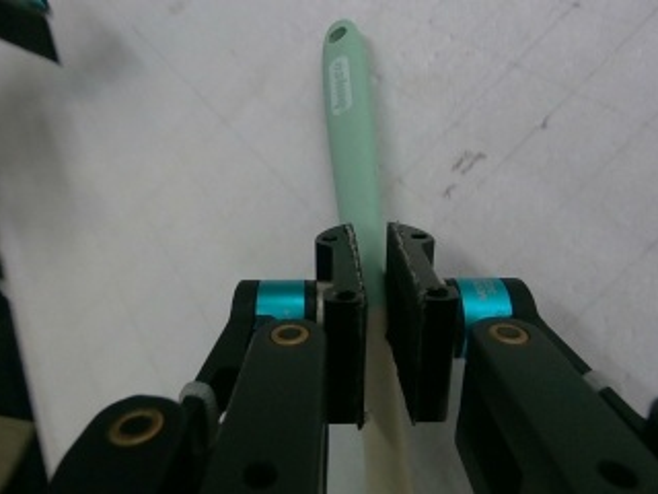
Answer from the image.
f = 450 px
Relative to the camera, the mat @ column 556, row 155 sits at a depth of 11 cm.
Relative to the camera, the spatula @ column 348, row 114 sits at a depth of 13 cm.
Relative to the camera, pixel column 136, row 204 sits at a depth of 18 cm.
Relative to the camera, pixel column 611, row 315 sits at a depth of 9 cm.
Relative to the camera, pixel column 62, row 52 sits at a depth of 28 cm.
Relative to the camera, pixel column 295, row 194 sits at a depth of 15 cm.
The depth of pixel column 424, row 385 is 7 cm.
